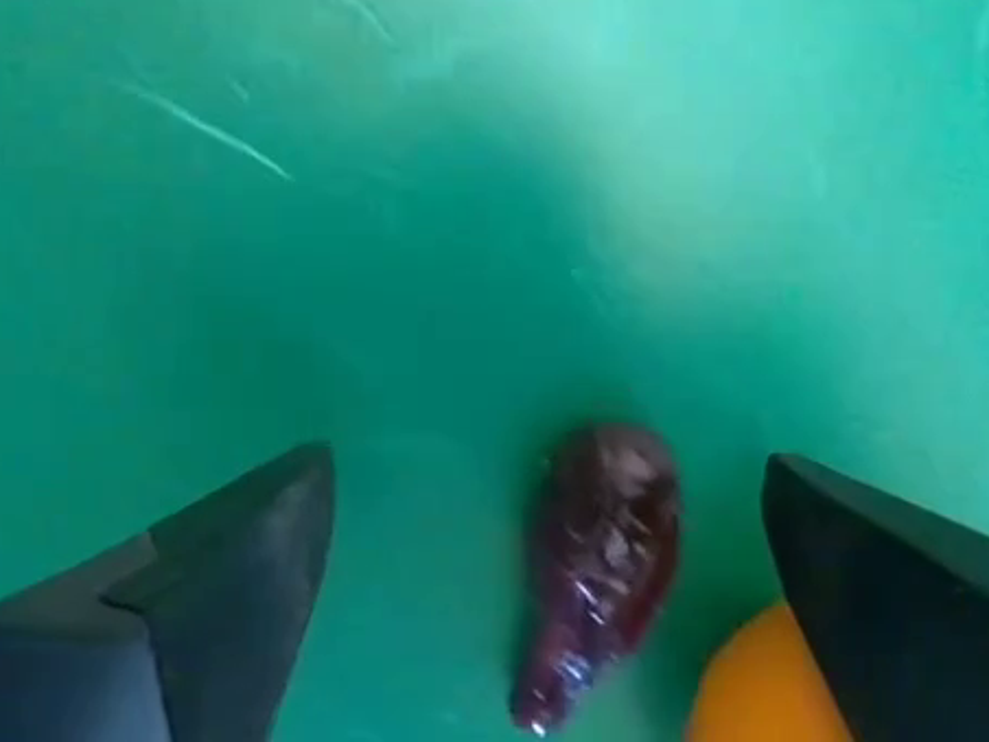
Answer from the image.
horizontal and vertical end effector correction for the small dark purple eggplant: 0.2 in to the right / 0.4 in down
